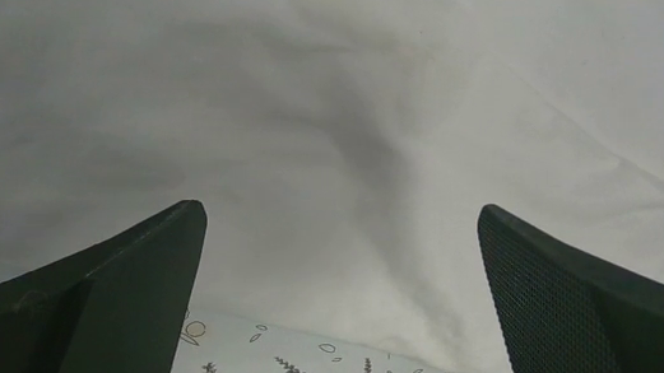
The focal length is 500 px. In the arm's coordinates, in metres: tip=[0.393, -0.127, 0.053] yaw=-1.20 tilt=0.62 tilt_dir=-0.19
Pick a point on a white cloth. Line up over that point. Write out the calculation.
White cloth: pixel (347, 46)
Spot straight below the gripper: (303, 170)
Error right in the picture ≈ 0.016 m
Error up in the picture ≈ 0.043 m
Picture right, in the arm's axes = (cos(yaw), sin(yaw)) = (cos(-1.20), sin(-1.20)) = (0.362, -0.932)
Picture up, in the arm's axes = (-sin(yaw), cos(yaw)) = (0.932, 0.362)
Move = error right * picture right + error up * picture up = 0.016 * (0.362, -0.932) + 0.043 * (0.932, 0.362) = (0.046, 0.001) m
New position = tip + move = (0.393, -0.127) + (0.046, 0.001) = (0.439, -0.126) m
Distance to move = sqrt(0.046^2 + 0.001^2) = 0.046 m
Lined up to begin with (within 0.02 m)? 0.046 >= 0.02, so no
